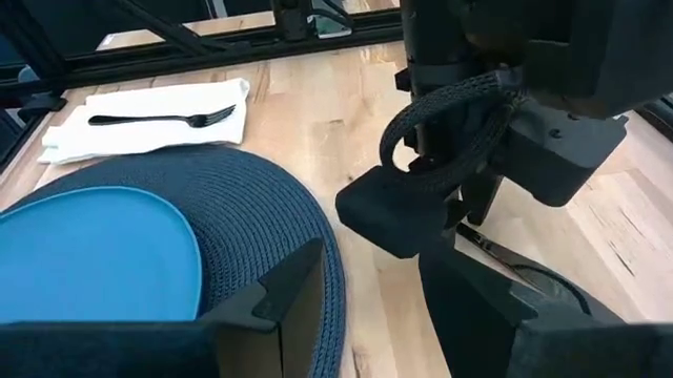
[request] How far from the camera would you say the surface at column 46, row 176 is? Don't use digits.
[reply] thirty-nine centimetres
[request] Can you tell how far the surface at column 153, row 179 is from the camera? Don't use digits.
[reply] thirty-six centimetres
[request] Can you tell me which is farther away, the surface at column 419, row 18 or the surface at column 281, row 209?
[reply] the surface at column 281, row 209
[request] Which is nearer to us in this shot, the surface at column 620, row 23 or the surface at column 64, row 279?
[reply] the surface at column 620, row 23
